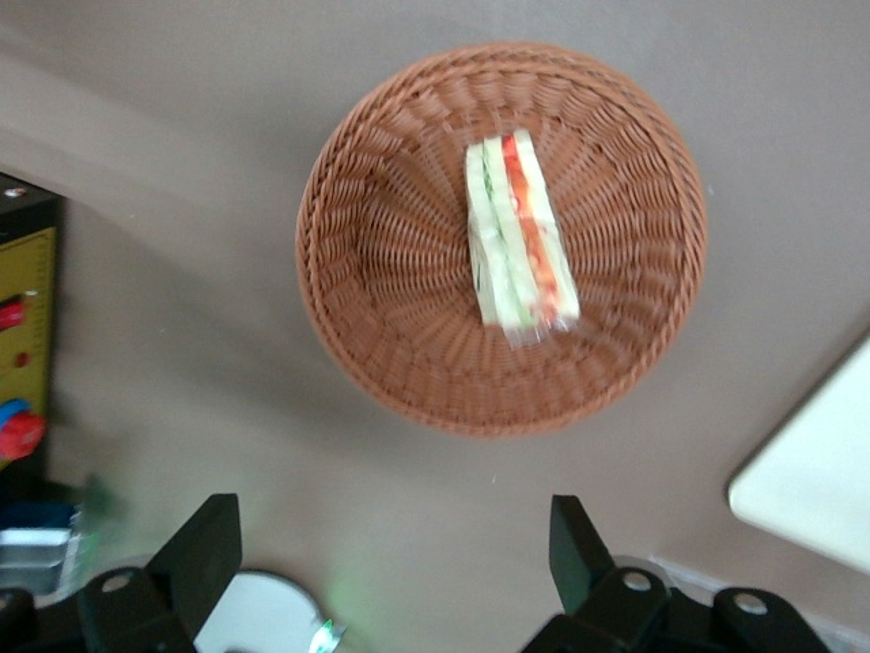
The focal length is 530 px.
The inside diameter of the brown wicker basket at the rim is 0.274 metres.
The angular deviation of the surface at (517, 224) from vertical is 38°.
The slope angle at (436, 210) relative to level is 2°.
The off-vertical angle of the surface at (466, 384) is 36°.
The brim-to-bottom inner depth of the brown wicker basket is 0.047 metres.
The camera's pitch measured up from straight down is 26°.
